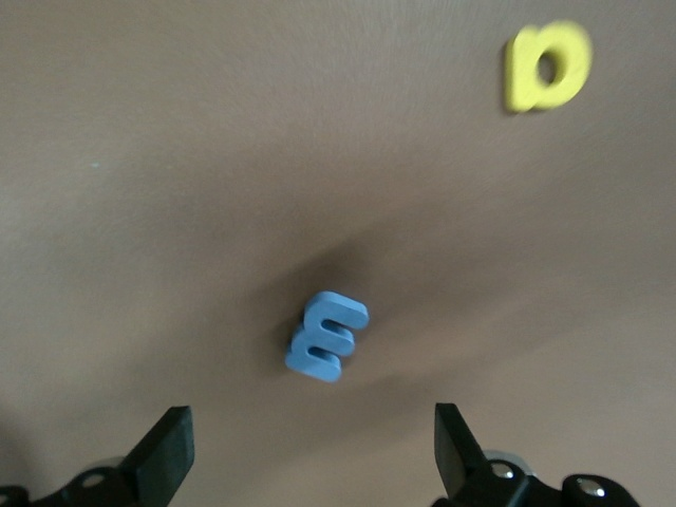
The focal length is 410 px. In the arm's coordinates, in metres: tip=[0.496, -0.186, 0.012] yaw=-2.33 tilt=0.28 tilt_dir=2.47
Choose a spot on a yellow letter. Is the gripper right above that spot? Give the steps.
Yellow letter: at (545, 69)
Spot straight below the gripper: (316, 383)
Error right in the picture ≈ 0.083 m
Error up in the picture ≈ 0.127 m
Picture right, in the arm's axes = (cos(yaw), sin(yaw)) = (cos(-2.33), sin(-2.33)) = (-0.688, -0.725)
Picture up, in the arm's axes = (-sin(yaw), cos(yaw)) = (0.725, -0.688)
Move = error right × picture right + error up × picture up = 0.083 × (-0.688, -0.725) + 0.127 × (0.725, -0.688) = (0.035, -0.148) m
Goal = tip + move = (0.496, -0.186) + (0.035, -0.148) = (0.531, -0.334) m
Length of the move = √(0.035² + (-0.148)²) = 0.152 m
Lined up (within 0.02 m)? 0.152 ≥ 0.02, so no
